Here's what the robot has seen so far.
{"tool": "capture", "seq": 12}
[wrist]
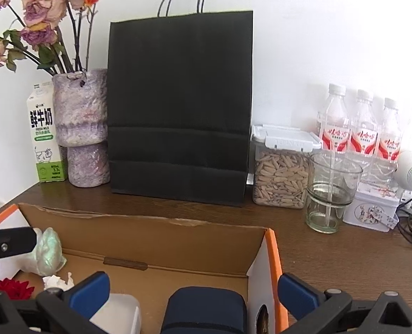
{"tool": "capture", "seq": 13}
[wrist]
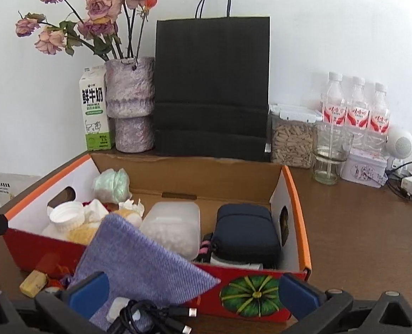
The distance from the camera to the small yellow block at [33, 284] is 22 cm.
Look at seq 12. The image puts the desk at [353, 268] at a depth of 29 cm.
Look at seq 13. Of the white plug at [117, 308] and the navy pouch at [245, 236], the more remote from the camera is the navy pouch.
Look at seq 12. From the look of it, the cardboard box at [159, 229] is 27 cm from the camera.
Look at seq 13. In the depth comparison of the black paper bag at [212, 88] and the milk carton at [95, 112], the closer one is the black paper bag.
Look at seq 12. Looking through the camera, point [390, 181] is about 44 cm away.
